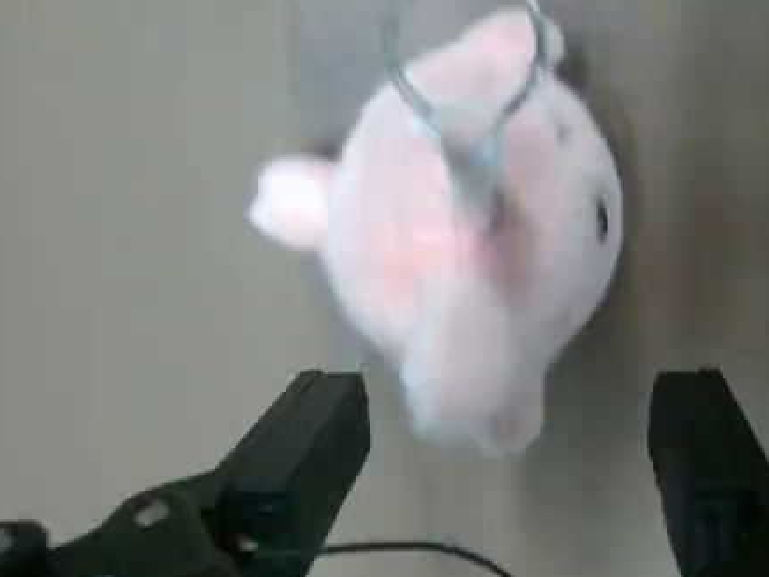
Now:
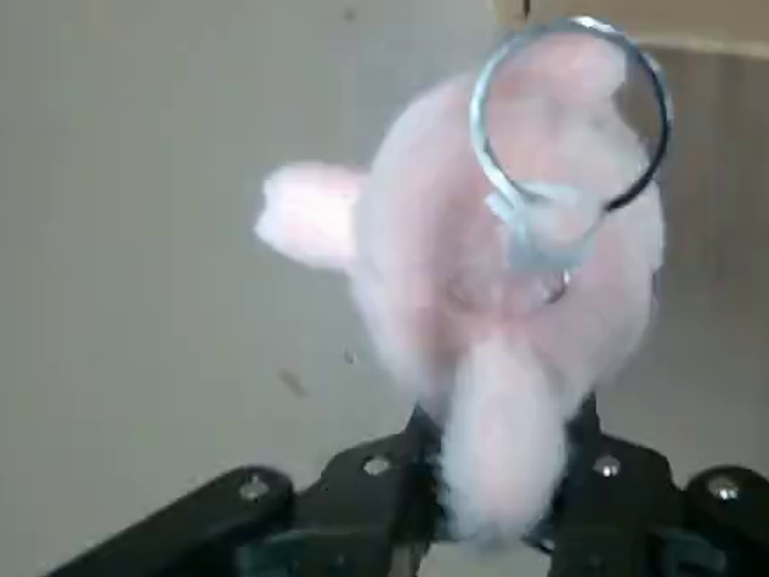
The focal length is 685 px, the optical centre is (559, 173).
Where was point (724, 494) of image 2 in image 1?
on the gripper
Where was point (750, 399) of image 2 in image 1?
out of view
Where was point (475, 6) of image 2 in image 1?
out of view
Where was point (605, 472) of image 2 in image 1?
on the gripper
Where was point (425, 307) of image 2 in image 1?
moved
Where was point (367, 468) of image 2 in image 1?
on the gripper
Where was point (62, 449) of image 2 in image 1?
out of view
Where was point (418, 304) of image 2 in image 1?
moved
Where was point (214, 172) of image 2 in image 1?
out of view
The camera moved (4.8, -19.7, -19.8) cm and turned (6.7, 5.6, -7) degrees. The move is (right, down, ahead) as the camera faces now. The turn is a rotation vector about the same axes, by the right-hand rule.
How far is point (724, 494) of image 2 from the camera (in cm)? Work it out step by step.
Match in image 1: it moves with the camera, so can't triangulate
Depth by eye ≈ 9.7 cm
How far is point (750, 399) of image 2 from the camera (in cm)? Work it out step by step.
Match in image 1: out of view, so can't triangulate
Depth by eye ≈ 40.8 cm
